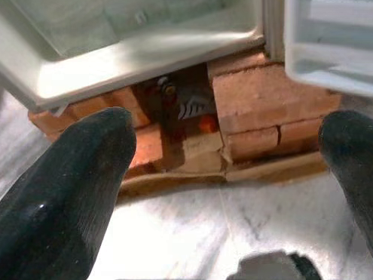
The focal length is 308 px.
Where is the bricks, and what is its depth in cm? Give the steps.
Pixel: (270, 108)
Edges: (271, 65), (282, 123)
Span in pixels = sqrt((282 - 271)**2 + (123 - 65)**2) = 59 px
Physical span ~ 10.7 cm
Distance from the camera = focal length * physical span / span in pixels = 308 * 10.7 / 59 = 55.9 cm
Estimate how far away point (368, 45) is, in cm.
34.2
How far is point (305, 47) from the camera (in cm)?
36.7
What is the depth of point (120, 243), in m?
0.622
